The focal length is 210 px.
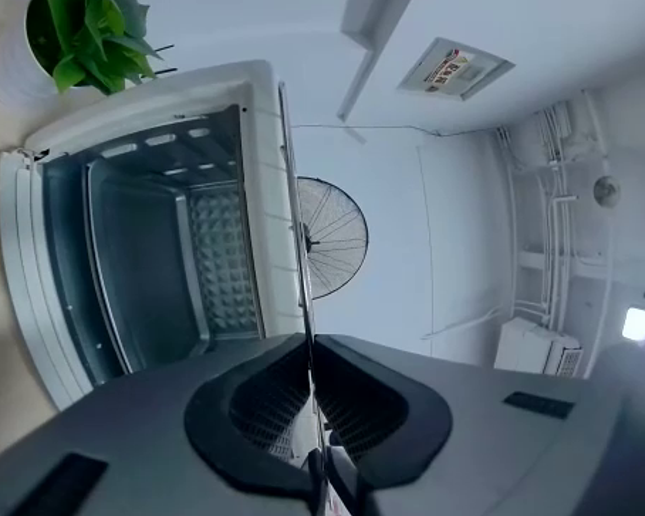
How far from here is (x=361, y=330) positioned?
5.501 ft

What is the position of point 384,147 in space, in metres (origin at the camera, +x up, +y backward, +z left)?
(0.856, -1.501, -0.496)

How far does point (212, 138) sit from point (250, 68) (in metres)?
0.08

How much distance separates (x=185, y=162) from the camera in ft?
0.69

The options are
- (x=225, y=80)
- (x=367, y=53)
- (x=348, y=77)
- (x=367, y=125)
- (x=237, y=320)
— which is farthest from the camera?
(x=367, y=125)

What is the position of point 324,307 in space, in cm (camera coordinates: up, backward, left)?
(-37.3, -160.3, -1.7)

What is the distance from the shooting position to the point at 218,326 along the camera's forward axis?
1.299ft

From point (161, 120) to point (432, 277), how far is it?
6.371 ft

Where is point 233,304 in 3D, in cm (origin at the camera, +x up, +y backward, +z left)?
(-9.4, -39.5, 16.9)

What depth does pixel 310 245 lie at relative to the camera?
1140 millimetres

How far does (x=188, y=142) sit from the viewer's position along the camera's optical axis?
0.16 metres

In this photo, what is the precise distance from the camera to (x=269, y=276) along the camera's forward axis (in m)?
0.13

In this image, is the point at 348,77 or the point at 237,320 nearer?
the point at 237,320

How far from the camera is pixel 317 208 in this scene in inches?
43.95

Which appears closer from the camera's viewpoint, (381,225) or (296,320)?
(296,320)

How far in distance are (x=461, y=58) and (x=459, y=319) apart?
2.00m

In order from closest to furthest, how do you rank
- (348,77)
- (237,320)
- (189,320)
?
(189,320) → (237,320) → (348,77)

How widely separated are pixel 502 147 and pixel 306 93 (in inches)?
75.35

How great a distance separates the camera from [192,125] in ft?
0.42

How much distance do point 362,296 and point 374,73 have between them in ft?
4.79

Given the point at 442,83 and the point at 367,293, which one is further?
the point at 367,293

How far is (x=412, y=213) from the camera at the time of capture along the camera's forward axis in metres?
1.62

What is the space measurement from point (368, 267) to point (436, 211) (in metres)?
0.76
